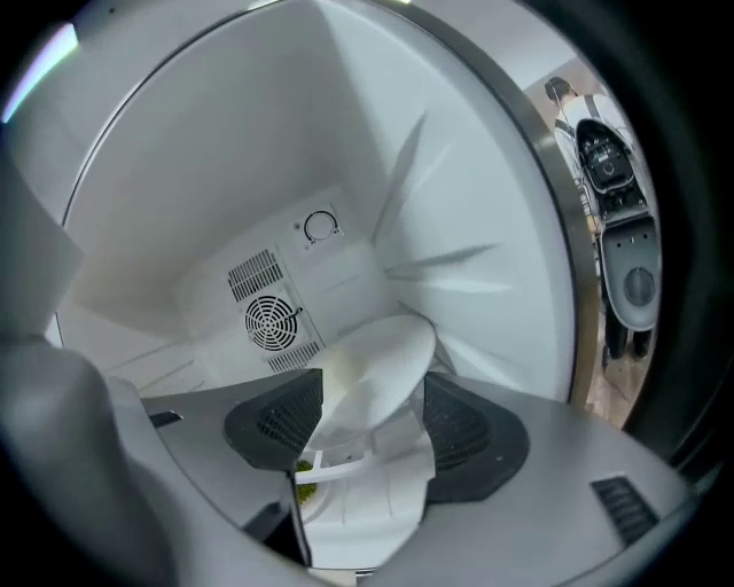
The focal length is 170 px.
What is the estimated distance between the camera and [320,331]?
0.229 metres

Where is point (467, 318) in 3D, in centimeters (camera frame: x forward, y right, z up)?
(6.8, 4.2, -1.2)

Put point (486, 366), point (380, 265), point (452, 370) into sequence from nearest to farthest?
point (486, 366)
point (452, 370)
point (380, 265)

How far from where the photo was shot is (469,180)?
0.036m

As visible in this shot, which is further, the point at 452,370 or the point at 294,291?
the point at 294,291

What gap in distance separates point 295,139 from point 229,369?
13.03 inches

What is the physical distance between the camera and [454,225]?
0.051m

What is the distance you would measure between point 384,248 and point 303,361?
19.2 cm

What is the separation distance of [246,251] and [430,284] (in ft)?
0.815

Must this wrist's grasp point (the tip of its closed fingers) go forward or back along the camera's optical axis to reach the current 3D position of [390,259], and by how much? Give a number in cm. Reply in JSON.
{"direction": "forward", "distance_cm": 4.7}

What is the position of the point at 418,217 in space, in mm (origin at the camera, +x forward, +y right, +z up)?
(70, 21, 31)

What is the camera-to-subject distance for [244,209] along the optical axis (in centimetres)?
16.9

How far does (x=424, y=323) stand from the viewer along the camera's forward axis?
4.89 inches

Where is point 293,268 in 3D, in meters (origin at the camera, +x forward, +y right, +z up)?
(0.222, -0.102, 0.028)

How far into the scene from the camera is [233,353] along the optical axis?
22.7cm

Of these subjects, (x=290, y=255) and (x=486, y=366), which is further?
(x=290, y=255)

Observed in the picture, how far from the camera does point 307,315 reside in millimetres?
226

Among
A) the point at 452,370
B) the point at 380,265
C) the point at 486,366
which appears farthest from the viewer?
the point at 380,265

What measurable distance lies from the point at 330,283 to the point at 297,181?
132 millimetres

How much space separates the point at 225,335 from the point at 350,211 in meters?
0.268

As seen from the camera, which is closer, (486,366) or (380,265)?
(486,366)

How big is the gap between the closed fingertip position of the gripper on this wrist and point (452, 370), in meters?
0.065

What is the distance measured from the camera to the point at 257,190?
15.3 cm

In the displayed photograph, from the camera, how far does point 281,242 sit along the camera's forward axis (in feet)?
0.714

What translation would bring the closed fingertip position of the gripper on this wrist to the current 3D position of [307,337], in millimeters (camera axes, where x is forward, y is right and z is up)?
(121, -77, -13)

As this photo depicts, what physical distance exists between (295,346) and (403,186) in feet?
0.768

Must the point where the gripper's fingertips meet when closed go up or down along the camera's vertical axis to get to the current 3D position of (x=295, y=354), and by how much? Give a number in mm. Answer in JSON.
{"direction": "down", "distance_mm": 40}
